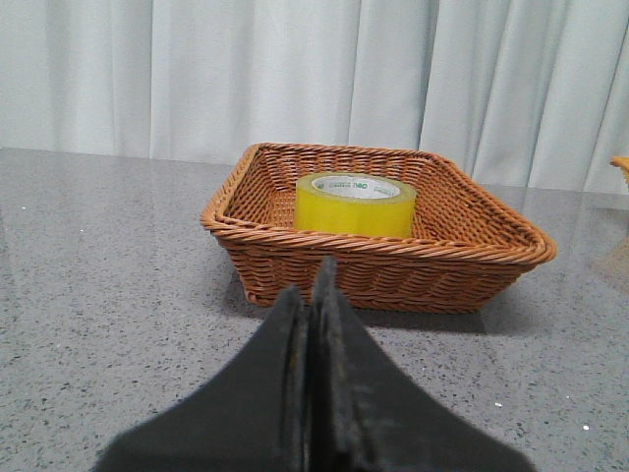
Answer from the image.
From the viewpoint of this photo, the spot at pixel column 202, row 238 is 46.9 centimetres away.
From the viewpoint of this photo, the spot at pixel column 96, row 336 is 29.7 centimetres away.
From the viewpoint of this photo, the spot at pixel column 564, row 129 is 77.5 centimetres away.
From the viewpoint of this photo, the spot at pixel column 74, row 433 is 22.3 centimetres away.
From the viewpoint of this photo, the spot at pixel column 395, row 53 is 73.3 centimetres away.
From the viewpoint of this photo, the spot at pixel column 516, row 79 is 75.3 centimetres away.
